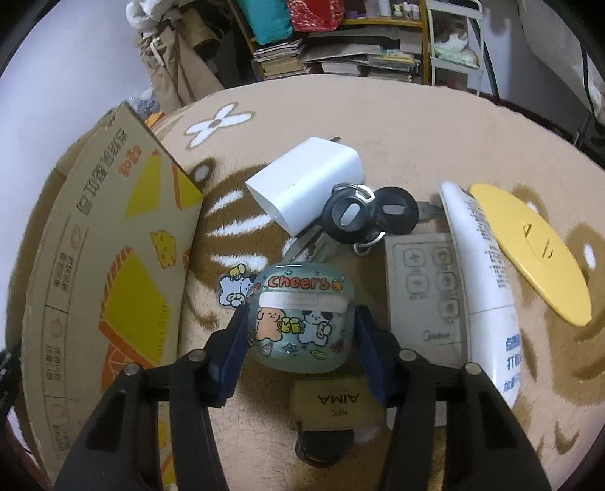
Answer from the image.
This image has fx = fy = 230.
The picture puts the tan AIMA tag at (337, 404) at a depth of 0.10 m.
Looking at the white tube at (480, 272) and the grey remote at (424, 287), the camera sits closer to the white tube.
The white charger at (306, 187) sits 0.13 m from the camera.
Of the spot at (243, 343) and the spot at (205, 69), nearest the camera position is the spot at (243, 343).
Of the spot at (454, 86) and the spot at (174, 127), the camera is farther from the spot at (454, 86).
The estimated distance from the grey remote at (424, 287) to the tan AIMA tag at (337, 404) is 0.07 m.
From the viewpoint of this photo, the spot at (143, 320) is 0.11 m away.
